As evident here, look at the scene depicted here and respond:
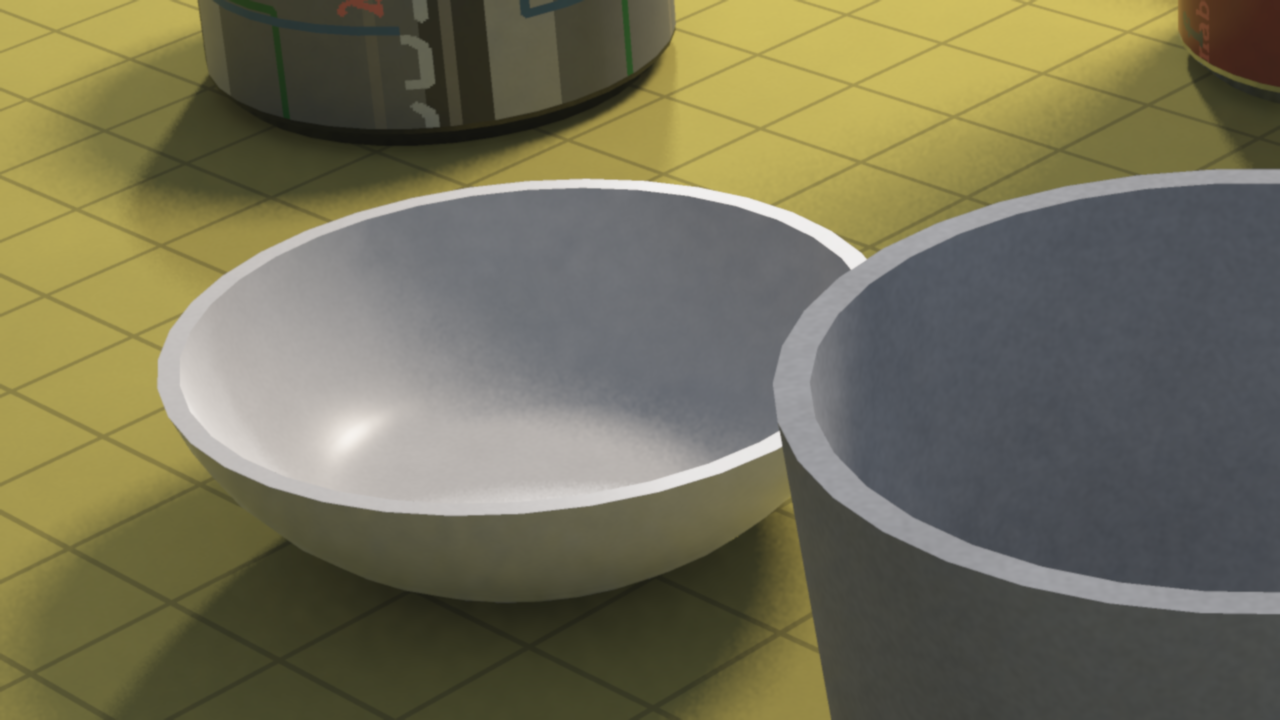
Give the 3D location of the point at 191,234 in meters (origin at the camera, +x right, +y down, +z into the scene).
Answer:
(-0.074, -0.021, 0.604)

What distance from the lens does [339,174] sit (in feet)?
2.040

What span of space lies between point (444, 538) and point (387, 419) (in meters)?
0.071

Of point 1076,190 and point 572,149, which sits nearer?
point 1076,190

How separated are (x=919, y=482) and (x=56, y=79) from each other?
375 mm

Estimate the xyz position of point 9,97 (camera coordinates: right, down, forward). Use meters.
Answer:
(-0.114, -0.047, 0.663)

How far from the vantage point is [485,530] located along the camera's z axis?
0.457 meters

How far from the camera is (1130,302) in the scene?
0.330m

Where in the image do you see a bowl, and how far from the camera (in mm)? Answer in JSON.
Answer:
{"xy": [506, 382], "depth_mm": 535}

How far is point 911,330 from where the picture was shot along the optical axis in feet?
1.046

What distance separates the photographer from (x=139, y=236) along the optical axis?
605 mm

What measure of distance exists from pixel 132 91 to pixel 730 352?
0.176 m

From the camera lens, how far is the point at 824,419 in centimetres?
30.3

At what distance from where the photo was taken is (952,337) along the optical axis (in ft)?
1.059

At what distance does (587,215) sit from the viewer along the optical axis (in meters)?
0.541

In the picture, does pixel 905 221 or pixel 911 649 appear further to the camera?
pixel 905 221

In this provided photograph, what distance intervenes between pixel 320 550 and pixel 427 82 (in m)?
0.163

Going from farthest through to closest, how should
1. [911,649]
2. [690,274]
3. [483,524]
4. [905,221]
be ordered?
[905,221] → [690,274] → [483,524] → [911,649]
